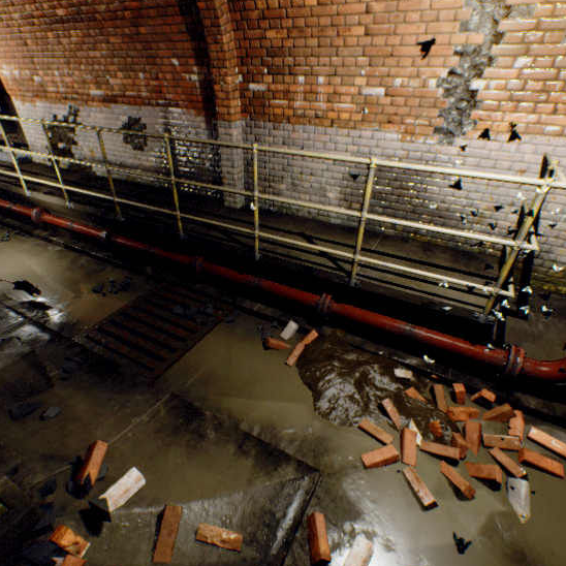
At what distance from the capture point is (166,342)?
13.5ft

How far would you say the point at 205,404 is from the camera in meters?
3.37

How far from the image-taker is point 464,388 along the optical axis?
3637 mm

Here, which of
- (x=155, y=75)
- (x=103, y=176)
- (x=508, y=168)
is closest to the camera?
(x=508, y=168)

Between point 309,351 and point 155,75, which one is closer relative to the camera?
point 309,351

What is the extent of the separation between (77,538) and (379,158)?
15.5 feet

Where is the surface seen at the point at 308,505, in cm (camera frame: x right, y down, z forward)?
(20, 180, 258)

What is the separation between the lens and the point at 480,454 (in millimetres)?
3033

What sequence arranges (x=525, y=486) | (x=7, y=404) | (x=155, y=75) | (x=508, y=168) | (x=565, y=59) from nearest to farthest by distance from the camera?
(x=525, y=486), (x=7, y=404), (x=565, y=59), (x=508, y=168), (x=155, y=75)

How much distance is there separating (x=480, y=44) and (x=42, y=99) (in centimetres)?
775

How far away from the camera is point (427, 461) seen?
2.96 metres

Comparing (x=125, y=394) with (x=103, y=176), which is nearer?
(x=125, y=394)

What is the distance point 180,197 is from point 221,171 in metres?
0.95

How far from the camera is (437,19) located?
11.3 feet

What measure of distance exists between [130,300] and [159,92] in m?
3.37

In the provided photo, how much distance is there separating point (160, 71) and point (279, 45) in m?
2.11

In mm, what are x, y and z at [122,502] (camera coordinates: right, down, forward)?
(-1133, 1549, 2207)

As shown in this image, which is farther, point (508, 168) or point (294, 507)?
point (508, 168)

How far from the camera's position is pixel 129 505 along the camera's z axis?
2219mm

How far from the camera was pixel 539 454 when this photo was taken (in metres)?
2.98

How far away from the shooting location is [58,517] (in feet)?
6.60

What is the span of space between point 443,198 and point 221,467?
3.92 metres

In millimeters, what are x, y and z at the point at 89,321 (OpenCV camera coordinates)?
(-2683, 545, 4446)
